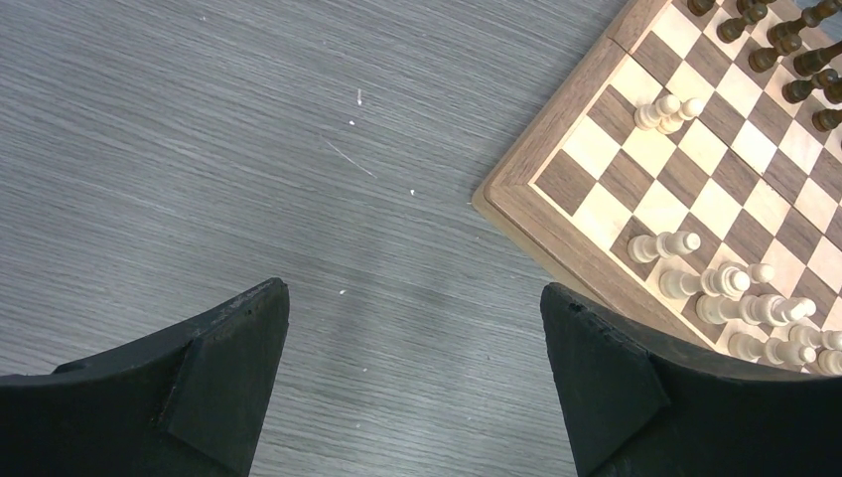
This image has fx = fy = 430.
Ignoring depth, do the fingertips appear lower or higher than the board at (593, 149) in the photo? lower
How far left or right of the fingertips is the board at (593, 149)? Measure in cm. 11 right
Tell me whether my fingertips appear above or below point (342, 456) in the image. above
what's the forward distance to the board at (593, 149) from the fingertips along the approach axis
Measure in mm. 132
